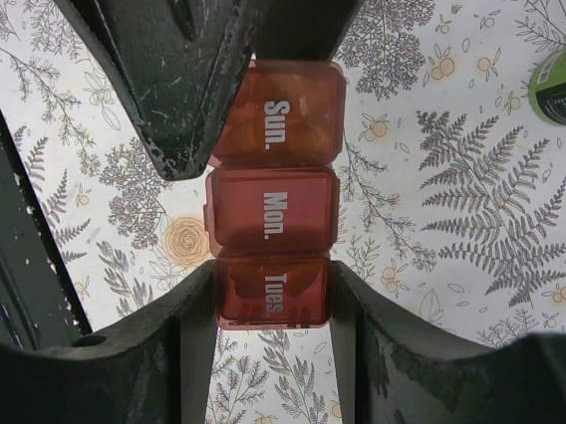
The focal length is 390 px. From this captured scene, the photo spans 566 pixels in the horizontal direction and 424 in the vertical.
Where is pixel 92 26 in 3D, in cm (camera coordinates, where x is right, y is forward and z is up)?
(-3.9, 7.9, 3.8)

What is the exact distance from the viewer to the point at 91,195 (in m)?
0.30

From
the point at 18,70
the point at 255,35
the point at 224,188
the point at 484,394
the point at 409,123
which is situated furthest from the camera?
the point at 18,70

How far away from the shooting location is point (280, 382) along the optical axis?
30.9 cm

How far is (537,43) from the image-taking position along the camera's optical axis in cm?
26.1

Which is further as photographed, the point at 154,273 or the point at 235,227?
the point at 154,273

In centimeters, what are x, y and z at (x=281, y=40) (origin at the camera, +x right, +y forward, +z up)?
(-0.1, 13.7, 6.0)

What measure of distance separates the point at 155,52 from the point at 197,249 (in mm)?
236

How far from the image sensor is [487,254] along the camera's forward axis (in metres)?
0.28

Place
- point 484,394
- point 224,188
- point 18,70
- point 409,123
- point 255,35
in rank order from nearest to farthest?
point 484,394, point 255,35, point 224,188, point 409,123, point 18,70

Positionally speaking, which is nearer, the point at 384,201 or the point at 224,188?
the point at 224,188

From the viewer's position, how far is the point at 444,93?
0.27 metres

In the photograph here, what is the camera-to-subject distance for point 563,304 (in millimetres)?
280

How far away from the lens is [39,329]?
324 millimetres

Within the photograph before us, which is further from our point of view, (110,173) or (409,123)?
(110,173)

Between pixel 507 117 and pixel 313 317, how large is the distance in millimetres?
222

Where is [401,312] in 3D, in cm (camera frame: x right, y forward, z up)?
(2.8, 9.4, -2.4)

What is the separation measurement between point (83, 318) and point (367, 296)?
0.968 ft

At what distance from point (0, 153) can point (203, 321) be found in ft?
0.96

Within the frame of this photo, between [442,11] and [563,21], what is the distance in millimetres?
76

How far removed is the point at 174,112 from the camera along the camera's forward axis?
0.08 meters

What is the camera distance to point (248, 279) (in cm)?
12.5

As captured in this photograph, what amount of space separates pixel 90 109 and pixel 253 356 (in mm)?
231
